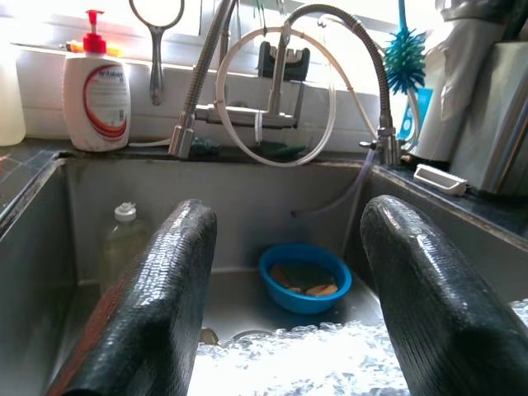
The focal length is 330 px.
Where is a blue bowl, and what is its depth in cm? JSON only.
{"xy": [298, 303], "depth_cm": 53.0}
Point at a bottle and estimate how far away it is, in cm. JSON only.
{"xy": [96, 90], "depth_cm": 44.7}
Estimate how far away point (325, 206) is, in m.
0.651
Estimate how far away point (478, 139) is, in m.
0.523
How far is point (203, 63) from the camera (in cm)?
36.3
